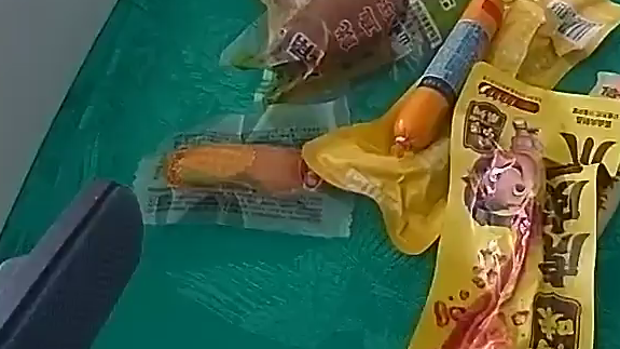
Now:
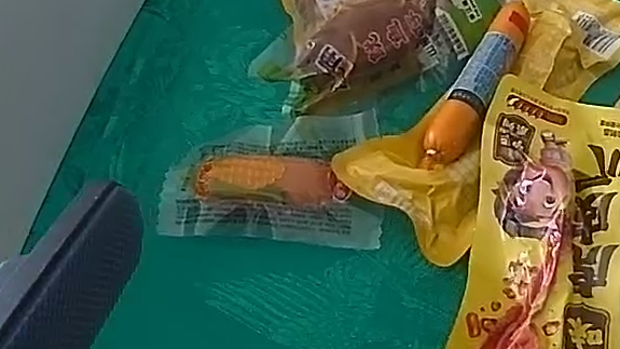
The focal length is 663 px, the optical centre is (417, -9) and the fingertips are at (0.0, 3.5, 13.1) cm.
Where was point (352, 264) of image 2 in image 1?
[323, 252]
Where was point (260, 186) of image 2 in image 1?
[231, 174]
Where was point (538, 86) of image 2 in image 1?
[511, 74]
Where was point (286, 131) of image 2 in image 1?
[258, 119]
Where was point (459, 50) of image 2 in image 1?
[433, 38]
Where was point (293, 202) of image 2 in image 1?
[264, 190]
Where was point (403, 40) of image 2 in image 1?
[376, 28]
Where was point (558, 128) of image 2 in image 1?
[529, 115]
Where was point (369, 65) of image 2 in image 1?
[341, 53]
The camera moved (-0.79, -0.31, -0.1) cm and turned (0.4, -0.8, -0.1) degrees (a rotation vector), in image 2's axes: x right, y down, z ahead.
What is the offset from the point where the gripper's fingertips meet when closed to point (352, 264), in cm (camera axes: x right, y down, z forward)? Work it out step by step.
Match in image 1: (323, 252)
Lens distortion: too large to triangulate
Depth by eye: about 23.3 cm
Right of the camera: about -2.4 cm
Down from the camera: about 10.2 cm
Offset = (right, down, depth) - fingertips = (-2.4, 10.2, 23.3) - (0.0, 3.5, 13.1) = (-2.4, 6.7, 10.2) cm
Would closing now pinch that exact spot? no
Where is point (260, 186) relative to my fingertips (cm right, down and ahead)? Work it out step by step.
Match in image 1: (231, 174)
Lens distortion: too large to triangulate
Depth by eye: about 24.8 cm
Right of the camera: about -6.2 cm
Down from the camera: about 7.7 cm
Offset = (right, down, depth) - fingertips = (-6.2, 7.7, 24.8) - (0.0, 3.5, 13.1) = (-6.2, 4.2, 11.7) cm
Would closing now pinch that exact spot? no
